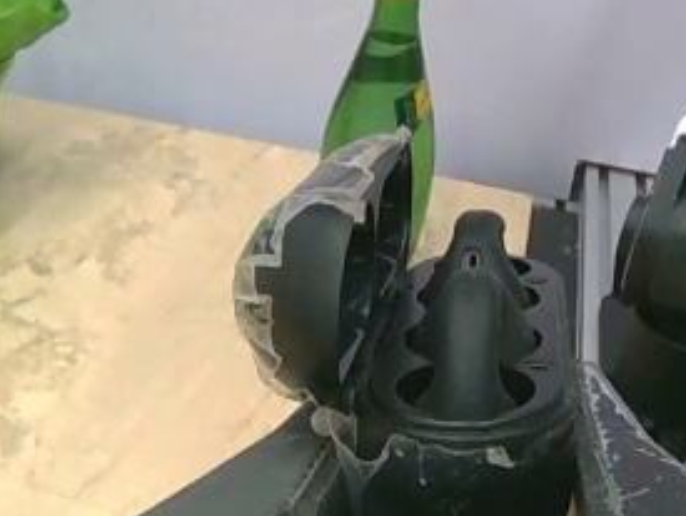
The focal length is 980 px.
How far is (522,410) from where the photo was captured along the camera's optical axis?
0.330 feet

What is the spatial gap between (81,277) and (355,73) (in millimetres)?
191

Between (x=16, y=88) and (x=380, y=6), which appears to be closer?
(x=380, y=6)

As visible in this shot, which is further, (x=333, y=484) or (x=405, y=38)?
(x=405, y=38)

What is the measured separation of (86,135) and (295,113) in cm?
15.3

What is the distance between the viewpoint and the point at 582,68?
712 millimetres

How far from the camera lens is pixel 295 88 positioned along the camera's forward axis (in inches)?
30.22

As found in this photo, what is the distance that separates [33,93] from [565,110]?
1.378 feet

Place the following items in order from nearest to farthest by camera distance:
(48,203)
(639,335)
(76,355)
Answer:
(639,335), (76,355), (48,203)

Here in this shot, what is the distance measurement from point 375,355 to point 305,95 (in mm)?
673

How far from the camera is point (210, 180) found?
0.689m

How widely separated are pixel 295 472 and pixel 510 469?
0.070ft

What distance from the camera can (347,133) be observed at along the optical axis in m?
0.566

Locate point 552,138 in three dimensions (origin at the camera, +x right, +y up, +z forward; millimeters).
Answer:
(163, 94, 745)

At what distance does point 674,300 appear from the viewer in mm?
420

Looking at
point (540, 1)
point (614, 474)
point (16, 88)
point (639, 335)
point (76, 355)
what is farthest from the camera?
point (16, 88)

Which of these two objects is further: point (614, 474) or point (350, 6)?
point (350, 6)

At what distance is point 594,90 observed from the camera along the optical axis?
719 mm

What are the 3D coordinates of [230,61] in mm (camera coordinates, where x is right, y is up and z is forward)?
(-83, 151, 769)

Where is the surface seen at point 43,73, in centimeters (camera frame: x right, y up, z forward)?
(-23.0, 14.5, 81.1)

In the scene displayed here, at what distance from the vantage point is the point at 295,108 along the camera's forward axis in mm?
776

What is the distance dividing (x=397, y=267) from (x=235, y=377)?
397mm

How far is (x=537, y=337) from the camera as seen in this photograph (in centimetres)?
11.8
